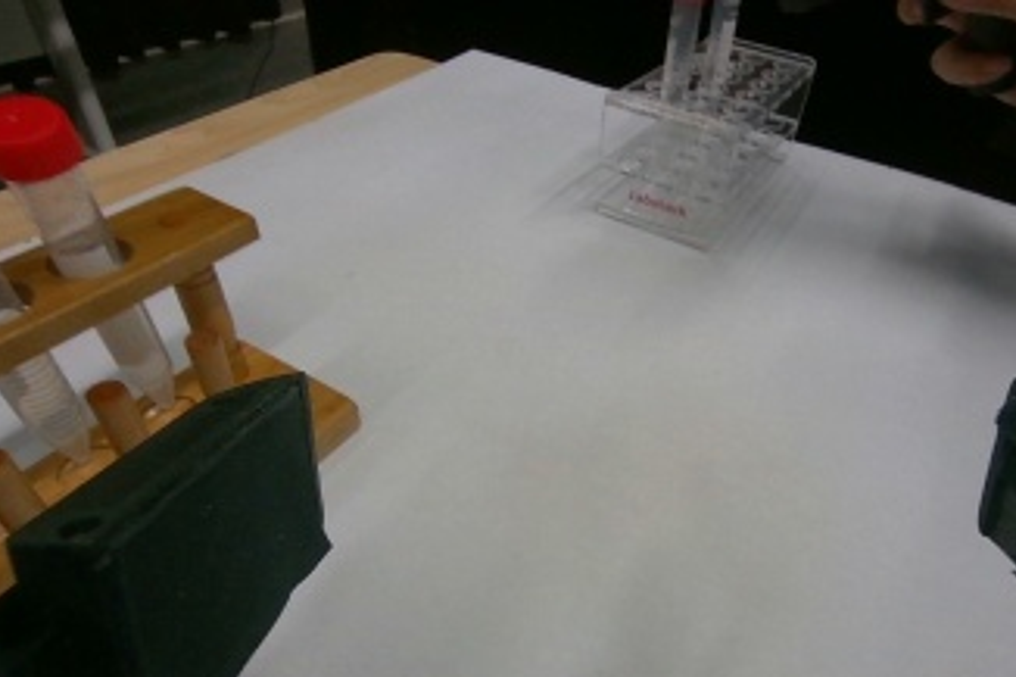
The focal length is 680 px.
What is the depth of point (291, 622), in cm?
21.3
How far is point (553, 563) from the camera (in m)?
0.239
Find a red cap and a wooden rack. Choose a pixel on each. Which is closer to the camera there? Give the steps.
Red cap: pixel (20, 129), depth ~ 16.2 cm
Wooden rack: pixel (179, 232), depth ~ 21.5 cm
Depths: 16.2 < 21.5
Closer to the camera: red cap
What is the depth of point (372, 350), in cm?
31.0
